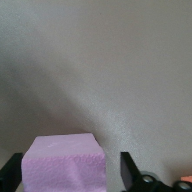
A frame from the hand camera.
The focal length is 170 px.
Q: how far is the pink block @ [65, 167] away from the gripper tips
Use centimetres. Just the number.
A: 5
